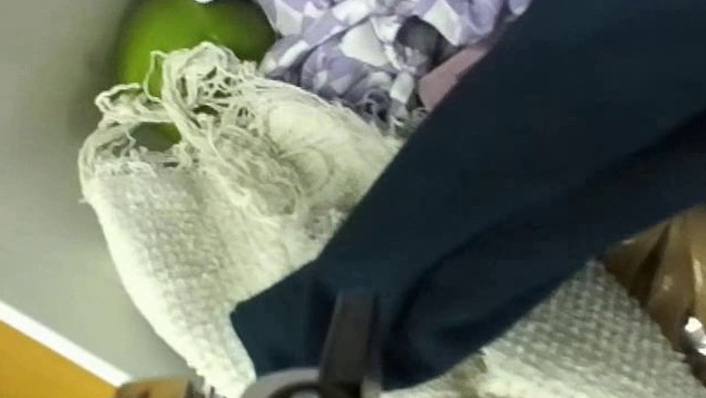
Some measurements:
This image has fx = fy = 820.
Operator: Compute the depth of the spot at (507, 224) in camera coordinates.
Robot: Approximately 0.194m
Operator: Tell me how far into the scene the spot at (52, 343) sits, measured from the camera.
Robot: Approximately 0.264m
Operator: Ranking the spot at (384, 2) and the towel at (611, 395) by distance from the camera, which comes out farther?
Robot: The spot at (384, 2)
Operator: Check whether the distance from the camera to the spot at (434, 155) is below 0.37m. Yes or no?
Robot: Yes
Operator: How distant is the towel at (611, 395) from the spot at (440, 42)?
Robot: Approximately 0.126m
